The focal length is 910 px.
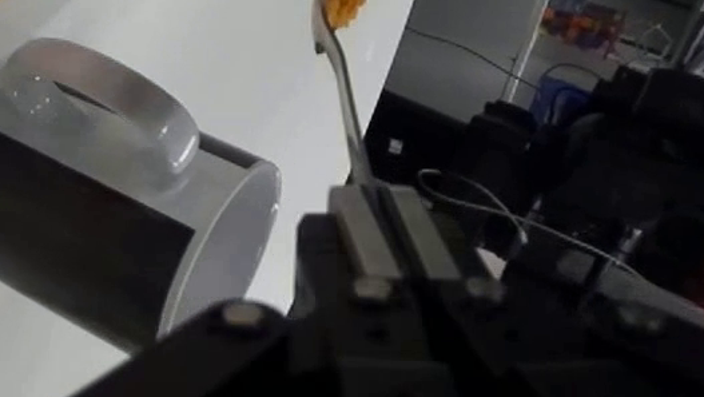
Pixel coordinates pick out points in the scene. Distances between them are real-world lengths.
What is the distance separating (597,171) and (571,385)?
1.868 m

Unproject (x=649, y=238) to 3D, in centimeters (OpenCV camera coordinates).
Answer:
(56.8, 7.3, 192.3)

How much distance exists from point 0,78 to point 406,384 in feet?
0.855

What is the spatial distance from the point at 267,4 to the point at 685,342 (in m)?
0.458

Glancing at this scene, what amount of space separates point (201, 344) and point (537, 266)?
2.038 metres

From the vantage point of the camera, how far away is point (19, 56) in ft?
0.944

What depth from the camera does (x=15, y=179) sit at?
307 mm

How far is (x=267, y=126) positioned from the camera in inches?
25.93

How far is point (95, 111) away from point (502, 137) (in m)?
1.844

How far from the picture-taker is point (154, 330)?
11.78 inches

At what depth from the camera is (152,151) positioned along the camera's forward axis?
0.982 feet

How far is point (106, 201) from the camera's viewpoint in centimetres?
30.2

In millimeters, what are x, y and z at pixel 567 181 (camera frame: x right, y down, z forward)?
(422, -39, 1949)

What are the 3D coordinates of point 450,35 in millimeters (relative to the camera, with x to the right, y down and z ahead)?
(285, -489, 2789)

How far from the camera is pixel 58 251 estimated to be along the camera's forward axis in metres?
0.304

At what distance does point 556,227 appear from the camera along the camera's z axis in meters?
2.001

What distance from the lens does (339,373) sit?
0.106 m

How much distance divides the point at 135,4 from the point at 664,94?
1681 mm
